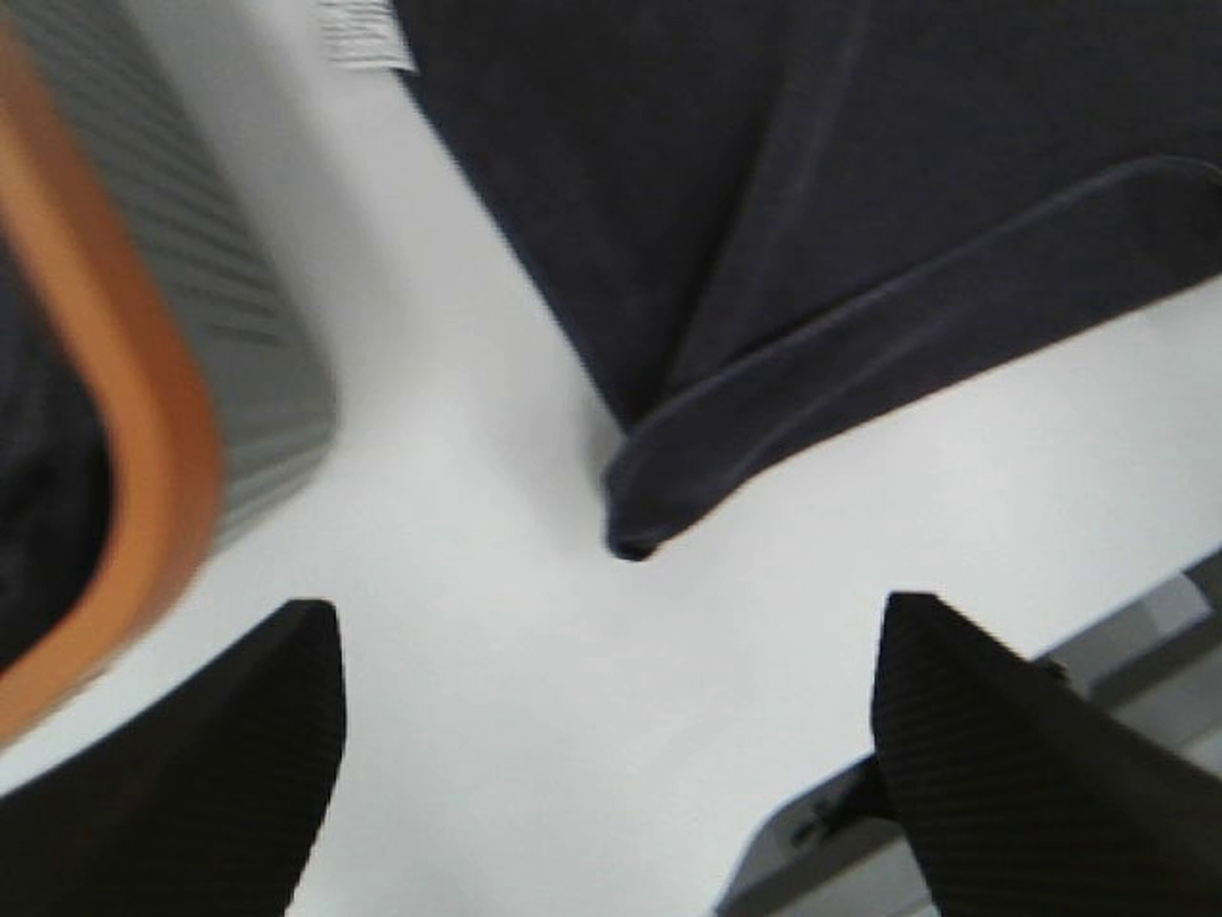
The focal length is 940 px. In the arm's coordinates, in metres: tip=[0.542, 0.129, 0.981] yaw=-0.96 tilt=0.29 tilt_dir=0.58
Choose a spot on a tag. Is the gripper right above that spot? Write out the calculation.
Tag: pixel (361, 33)
Where the gripper would land: (589, 448)
Offset right in the picture ≈ -0.088 m
Offset up in the picture ≈ 0.155 m
Picture right, in the arm's axes = (cos(yaw), sin(yaw)) = (cos(-0.96), sin(-0.96)) = (0.574, -0.819)
Picture up, in the arm's axes = (-sin(yaw), cos(yaw)) = (0.819, 0.574)
Move = offset right · picture right + offset up · picture up = -0.088 · (0.574, -0.819) + 0.155 · (0.819, 0.574) = (0.076, 0.161) m
Target = tip + move = (0.542, 0.129) + (0.076, 0.161) = (0.618, 0.290) m
Distance to move = √(0.076² + 0.161²) = 0.178 m
Lined up (within 0.02 m)? 0.178 ≥ 0.02, so no
